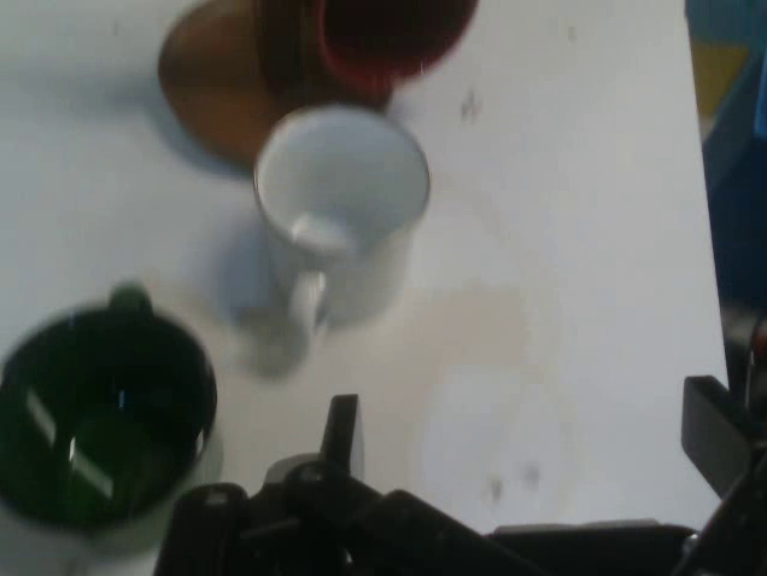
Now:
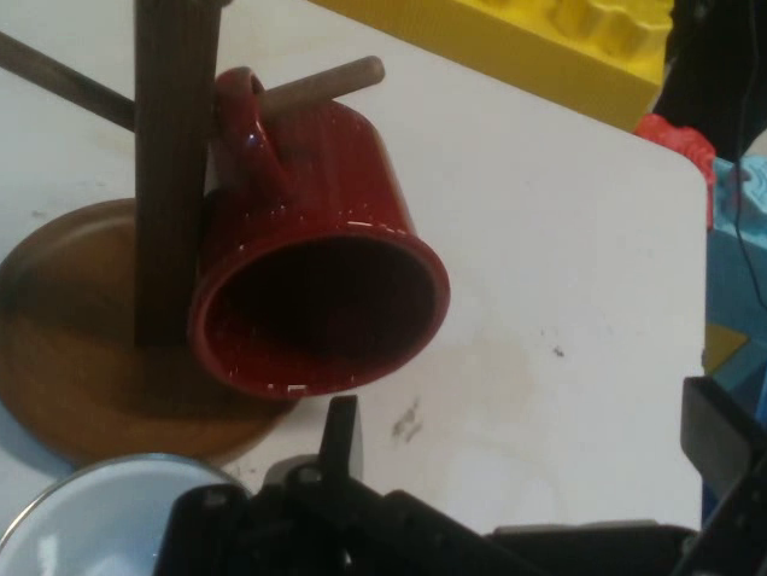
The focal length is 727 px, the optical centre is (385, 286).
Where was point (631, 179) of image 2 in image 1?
out of view
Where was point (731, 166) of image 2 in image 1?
out of view
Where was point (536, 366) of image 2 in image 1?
[555, 56]
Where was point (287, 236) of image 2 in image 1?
out of view
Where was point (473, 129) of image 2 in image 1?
out of view
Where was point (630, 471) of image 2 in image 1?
[640, 109]
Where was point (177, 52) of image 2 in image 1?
out of view
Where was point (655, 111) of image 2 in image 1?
out of view
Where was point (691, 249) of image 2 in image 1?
out of view
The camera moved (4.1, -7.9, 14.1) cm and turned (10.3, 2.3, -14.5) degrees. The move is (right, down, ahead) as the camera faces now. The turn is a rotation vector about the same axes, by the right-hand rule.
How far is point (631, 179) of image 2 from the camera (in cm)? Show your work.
In image 1: out of view, so can't triangulate
Depth ≈ 52.8 cm
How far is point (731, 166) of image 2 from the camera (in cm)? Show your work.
In image 1: out of view, so can't triangulate
Depth ≈ 98.7 cm
